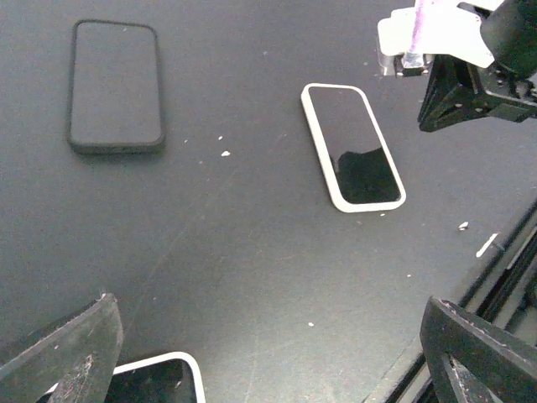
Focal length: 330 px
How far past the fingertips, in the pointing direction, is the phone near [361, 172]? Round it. 24 centimeters.
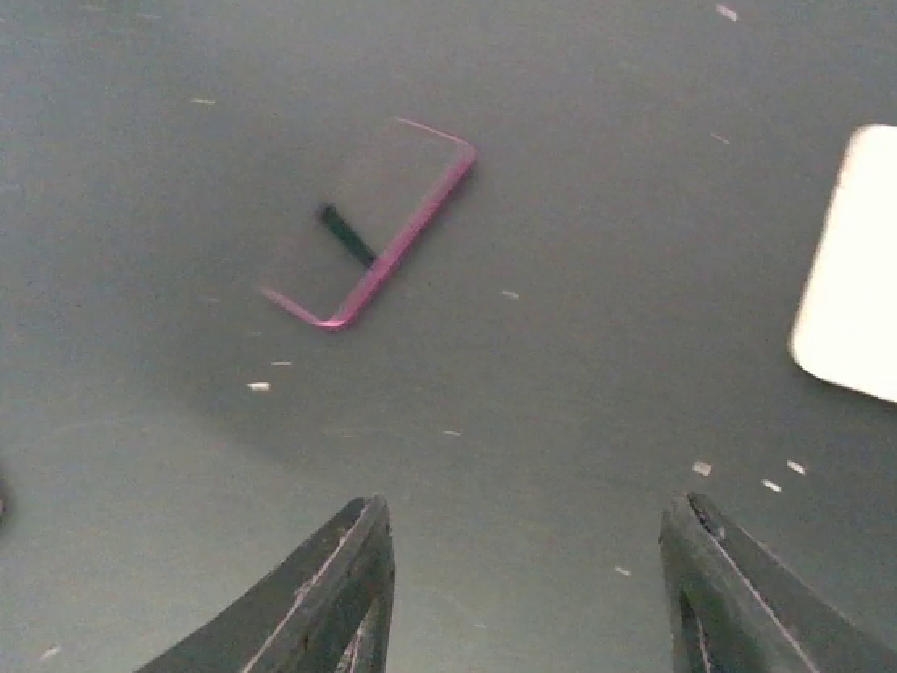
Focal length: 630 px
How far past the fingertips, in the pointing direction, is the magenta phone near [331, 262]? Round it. 29 centimeters.
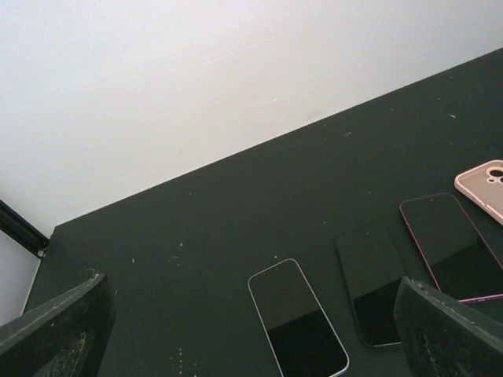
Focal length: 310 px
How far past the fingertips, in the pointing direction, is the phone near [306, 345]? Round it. 16 centimeters.
